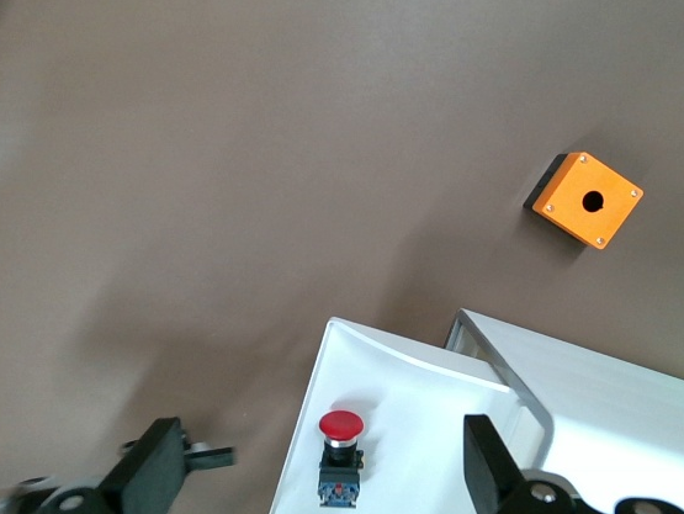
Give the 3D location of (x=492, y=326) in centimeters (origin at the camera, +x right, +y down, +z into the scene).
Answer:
(16.4, 7.5, 51.7)

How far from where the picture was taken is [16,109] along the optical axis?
0.547 meters

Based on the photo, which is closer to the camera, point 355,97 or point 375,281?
point 355,97

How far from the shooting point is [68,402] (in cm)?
61.5

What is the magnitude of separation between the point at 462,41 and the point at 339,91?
0.144m

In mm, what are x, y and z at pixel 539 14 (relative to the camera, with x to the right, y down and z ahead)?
(212, -261, 500)

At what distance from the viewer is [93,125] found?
54.7cm

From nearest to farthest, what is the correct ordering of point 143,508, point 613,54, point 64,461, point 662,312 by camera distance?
point 143,508 → point 613,54 → point 662,312 → point 64,461

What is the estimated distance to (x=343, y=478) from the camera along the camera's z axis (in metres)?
0.414

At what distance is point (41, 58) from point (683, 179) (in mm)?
738

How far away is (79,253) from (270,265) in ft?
0.758

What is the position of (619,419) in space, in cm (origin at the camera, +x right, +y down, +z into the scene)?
(19.1, 11.2, 32.2)

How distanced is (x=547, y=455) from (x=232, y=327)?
1.295 feet

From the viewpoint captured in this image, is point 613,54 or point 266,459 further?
point 266,459

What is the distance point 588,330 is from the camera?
1.853ft

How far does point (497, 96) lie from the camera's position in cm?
51.8

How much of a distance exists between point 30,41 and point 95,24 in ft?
0.254

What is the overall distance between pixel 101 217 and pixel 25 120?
0.137 meters

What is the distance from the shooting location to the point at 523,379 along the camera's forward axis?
0.353 m

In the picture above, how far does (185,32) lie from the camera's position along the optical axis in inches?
20.56

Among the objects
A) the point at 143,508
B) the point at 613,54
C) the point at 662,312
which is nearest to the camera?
the point at 143,508

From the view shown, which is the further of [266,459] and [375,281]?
[266,459]

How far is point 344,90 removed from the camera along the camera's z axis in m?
0.526
